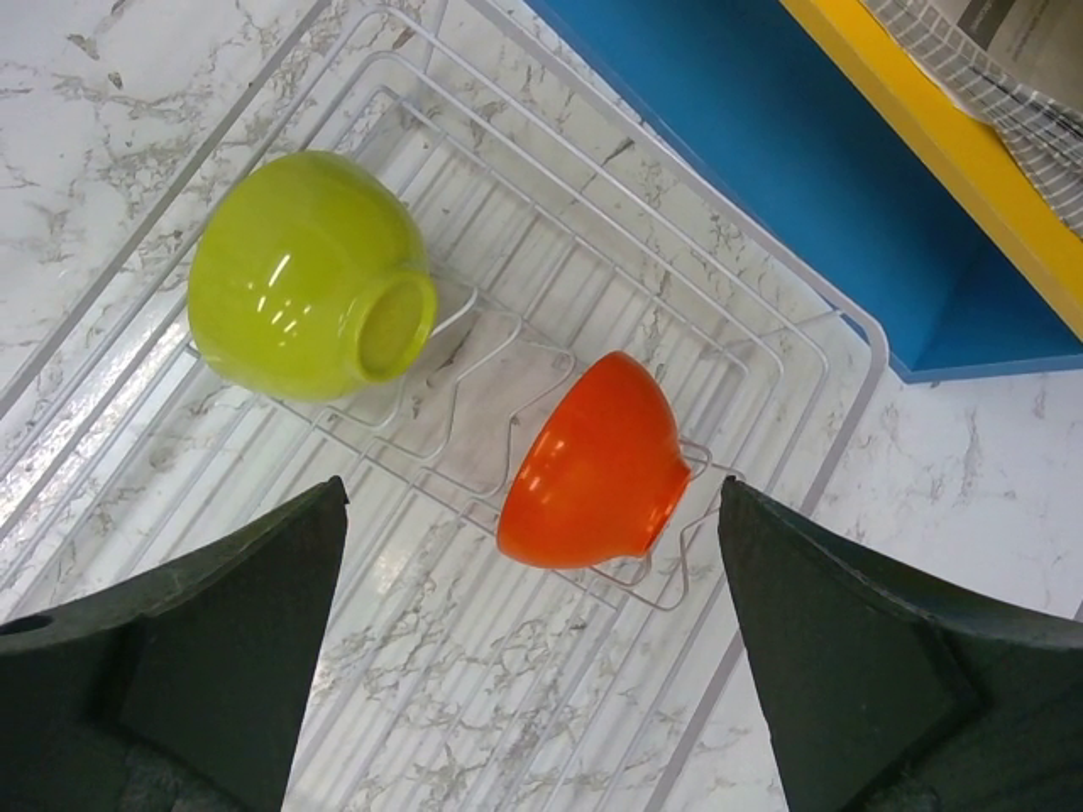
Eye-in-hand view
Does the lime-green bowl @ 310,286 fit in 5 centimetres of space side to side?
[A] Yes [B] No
[B]
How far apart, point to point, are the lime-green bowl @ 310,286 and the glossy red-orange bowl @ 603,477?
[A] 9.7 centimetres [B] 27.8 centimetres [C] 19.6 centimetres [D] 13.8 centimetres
[D]
